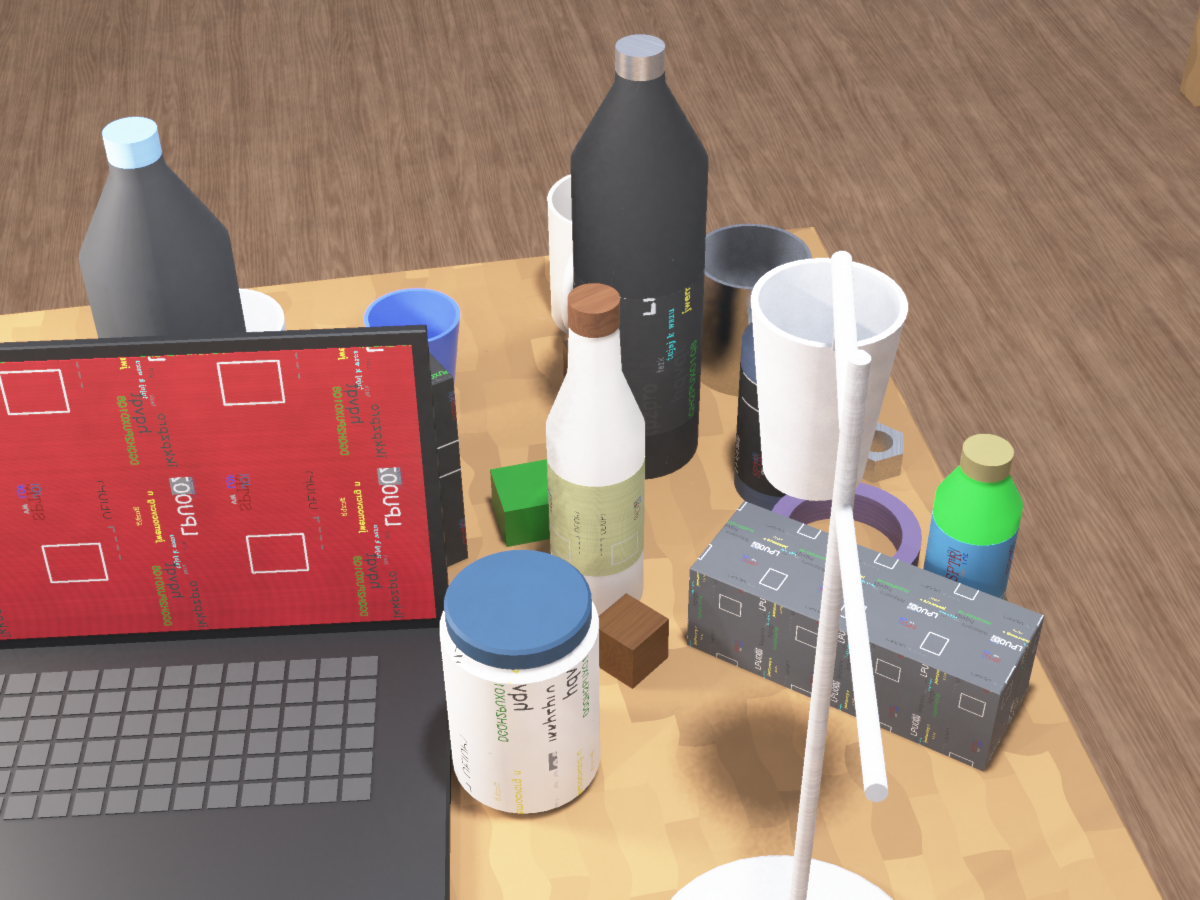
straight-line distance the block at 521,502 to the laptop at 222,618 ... 21 centimeters
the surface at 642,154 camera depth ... 103 centimeters
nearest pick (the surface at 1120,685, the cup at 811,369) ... the cup at 811,369
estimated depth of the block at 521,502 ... 112 centimeters
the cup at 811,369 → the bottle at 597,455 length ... 26 centimeters
